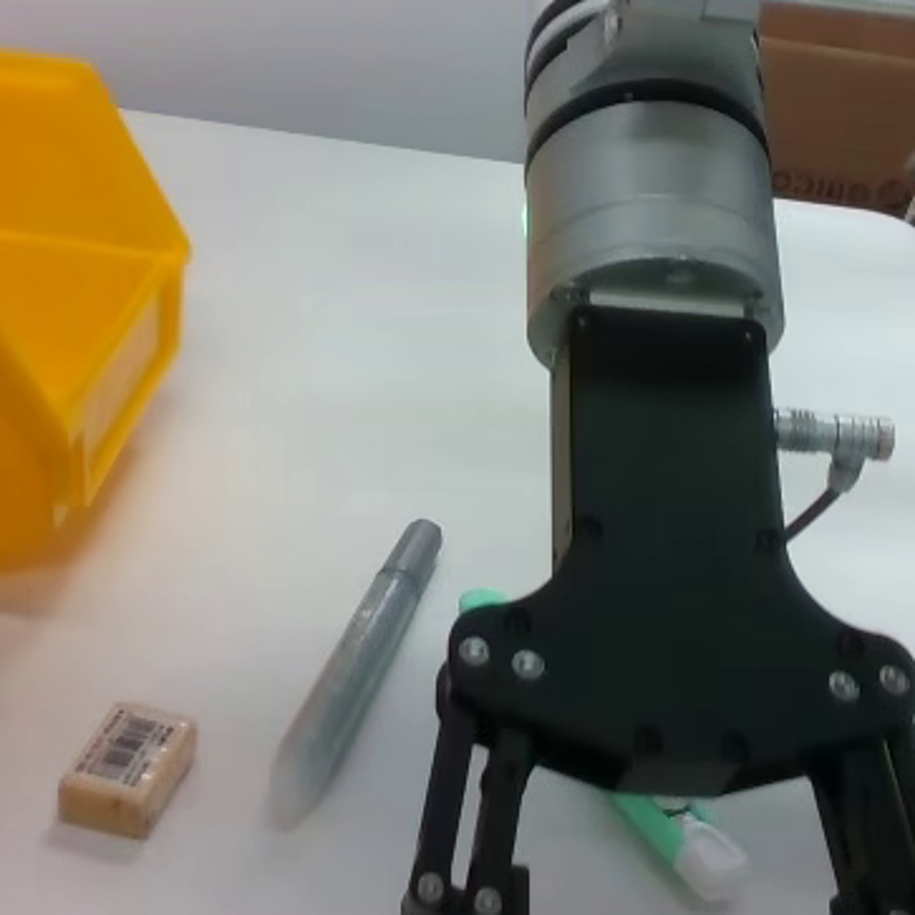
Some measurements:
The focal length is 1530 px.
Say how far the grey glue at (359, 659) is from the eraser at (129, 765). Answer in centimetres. 7.2
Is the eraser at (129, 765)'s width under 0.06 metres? Yep
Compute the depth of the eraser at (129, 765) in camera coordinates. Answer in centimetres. 37.3
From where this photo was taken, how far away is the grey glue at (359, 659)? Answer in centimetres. 42.1
